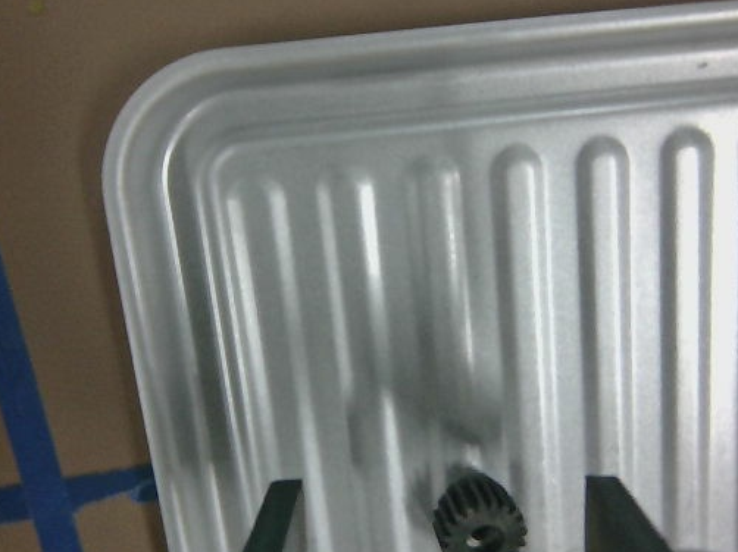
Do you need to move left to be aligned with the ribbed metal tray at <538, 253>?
No.
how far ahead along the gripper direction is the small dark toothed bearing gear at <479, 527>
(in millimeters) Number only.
8
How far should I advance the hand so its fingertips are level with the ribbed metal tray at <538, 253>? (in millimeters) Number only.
12
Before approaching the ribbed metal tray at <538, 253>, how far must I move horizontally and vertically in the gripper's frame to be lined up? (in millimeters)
24 right, then 59 up
